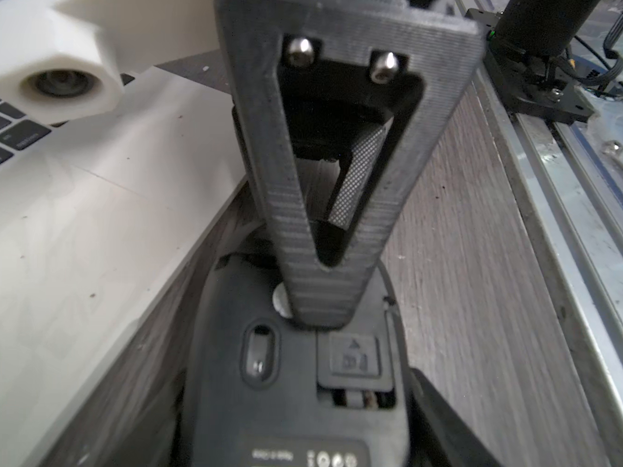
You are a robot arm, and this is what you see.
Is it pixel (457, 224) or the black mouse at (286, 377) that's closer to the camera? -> the black mouse at (286, 377)
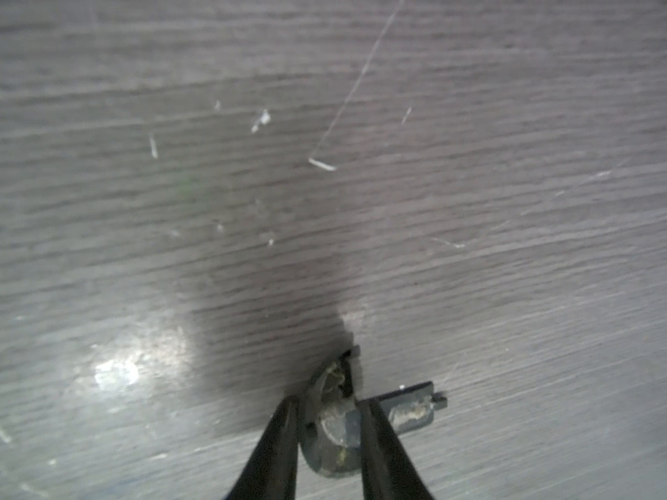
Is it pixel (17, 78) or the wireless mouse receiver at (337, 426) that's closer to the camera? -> pixel (17, 78)
